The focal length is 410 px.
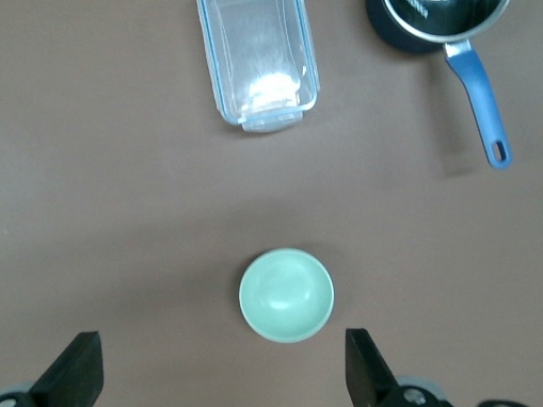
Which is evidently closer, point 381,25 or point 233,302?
point 381,25

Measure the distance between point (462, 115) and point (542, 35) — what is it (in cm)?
16.1

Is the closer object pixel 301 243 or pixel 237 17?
pixel 237 17

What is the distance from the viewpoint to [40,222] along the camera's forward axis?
0.612 metres

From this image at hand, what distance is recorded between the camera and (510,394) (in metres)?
0.661

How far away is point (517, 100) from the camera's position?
61.5 centimetres

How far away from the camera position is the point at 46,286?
623 mm

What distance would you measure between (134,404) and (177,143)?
0.413 meters

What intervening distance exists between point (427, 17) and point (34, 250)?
0.651 meters

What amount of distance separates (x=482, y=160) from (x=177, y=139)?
45.4cm

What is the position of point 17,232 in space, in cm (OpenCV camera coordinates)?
(-38.9, 4.5, 61.3)

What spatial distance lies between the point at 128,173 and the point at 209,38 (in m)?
0.230

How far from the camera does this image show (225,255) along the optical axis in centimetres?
62.6

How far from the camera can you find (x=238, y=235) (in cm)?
62.4

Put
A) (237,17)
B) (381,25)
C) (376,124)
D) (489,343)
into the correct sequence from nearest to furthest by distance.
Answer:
(237,17), (381,25), (376,124), (489,343)

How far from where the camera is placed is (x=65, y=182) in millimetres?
604

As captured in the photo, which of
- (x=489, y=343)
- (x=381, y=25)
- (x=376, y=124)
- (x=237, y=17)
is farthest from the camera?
(x=489, y=343)

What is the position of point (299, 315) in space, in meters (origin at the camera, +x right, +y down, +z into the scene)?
(0.041, 0.168, 0.627)

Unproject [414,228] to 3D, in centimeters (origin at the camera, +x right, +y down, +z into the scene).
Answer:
(21.4, 3.7, 63.1)

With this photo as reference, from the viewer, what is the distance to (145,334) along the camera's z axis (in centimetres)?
63.5

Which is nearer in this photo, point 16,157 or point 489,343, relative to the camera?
point 16,157

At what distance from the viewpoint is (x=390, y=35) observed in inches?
22.37

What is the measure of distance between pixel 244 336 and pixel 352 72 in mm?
428
